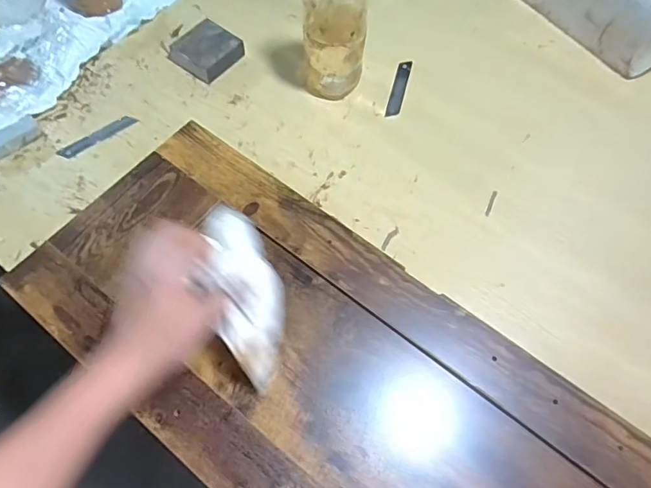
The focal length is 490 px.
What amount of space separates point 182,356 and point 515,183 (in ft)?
1.364

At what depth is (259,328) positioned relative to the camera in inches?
16.75

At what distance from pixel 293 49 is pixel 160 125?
0.702 ft

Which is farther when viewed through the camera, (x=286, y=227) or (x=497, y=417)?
(x=286, y=227)

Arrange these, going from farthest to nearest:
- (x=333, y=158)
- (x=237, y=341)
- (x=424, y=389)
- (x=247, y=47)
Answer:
(x=247, y=47) > (x=333, y=158) > (x=424, y=389) > (x=237, y=341)

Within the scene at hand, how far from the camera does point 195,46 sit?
64.1 centimetres

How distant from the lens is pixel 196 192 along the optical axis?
0.548 meters

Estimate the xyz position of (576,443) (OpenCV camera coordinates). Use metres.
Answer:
(0.226, 0.180, 0.446)

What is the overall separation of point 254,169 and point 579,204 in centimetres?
37.6

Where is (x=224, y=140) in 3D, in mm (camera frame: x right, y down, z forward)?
(-123, -126, 596)

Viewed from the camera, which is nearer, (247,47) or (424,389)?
(424,389)

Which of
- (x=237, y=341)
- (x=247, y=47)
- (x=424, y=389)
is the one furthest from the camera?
(x=247, y=47)

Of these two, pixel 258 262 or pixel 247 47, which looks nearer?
pixel 258 262

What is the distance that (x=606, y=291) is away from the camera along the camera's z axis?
0.525 m

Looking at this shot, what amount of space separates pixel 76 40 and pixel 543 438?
74.8cm

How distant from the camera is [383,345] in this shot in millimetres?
483

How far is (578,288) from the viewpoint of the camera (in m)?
0.528

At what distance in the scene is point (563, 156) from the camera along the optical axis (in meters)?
0.598

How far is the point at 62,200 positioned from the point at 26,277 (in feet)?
0.341

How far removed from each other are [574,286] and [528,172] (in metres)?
0.144

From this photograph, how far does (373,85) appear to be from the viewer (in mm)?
646

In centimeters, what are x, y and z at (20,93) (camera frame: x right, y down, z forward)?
(-40.2, -19.9, 64.0)

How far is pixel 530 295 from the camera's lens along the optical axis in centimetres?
52.3
